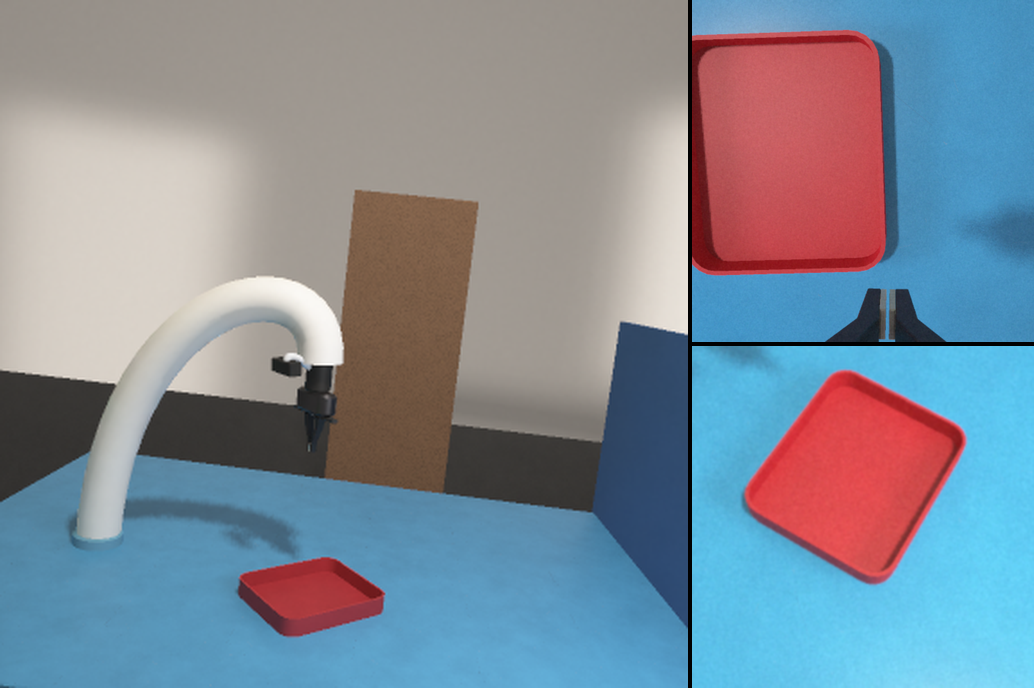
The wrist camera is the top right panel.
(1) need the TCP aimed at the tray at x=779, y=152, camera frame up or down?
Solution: Up, as the camera sees it.
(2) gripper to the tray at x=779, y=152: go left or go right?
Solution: Left.
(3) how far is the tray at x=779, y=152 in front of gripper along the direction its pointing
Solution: Around 8.8 inches forward.
